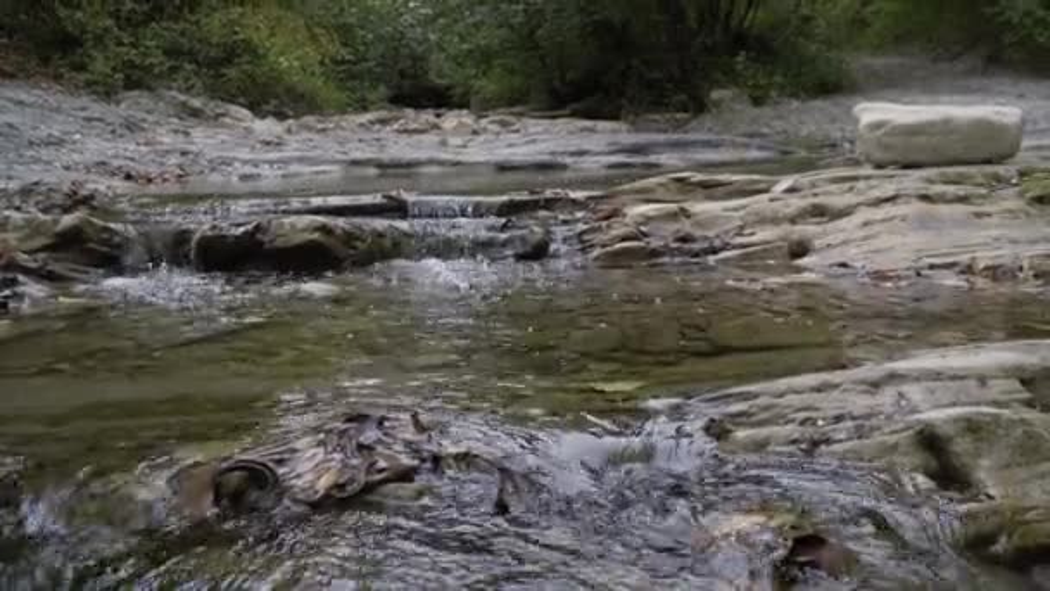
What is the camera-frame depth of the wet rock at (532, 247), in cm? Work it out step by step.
Edge pixels: (517, 260), (550, 233)
Real span across the view: about 26.4 cm
Apparent span = sqrt((550 - 517)^2 + (260 - 233)^2) = 43 px
Focal length: about 1130 px
Distance = focal length * real span / apparent span = 1130 * 26.4 / 43 = 693.8 cm
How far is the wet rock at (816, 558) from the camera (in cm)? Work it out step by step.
Edge pixels: (778, 559), (856, 557)
Real span across the view: about 16.5 cm
Apparent span = sqrt((856 - 778)^2 + (559 - 557)^2) = 78 px
Distance = focal length * real span / apparent span = 1130 * 16.5 / 78 = 239.0 cm
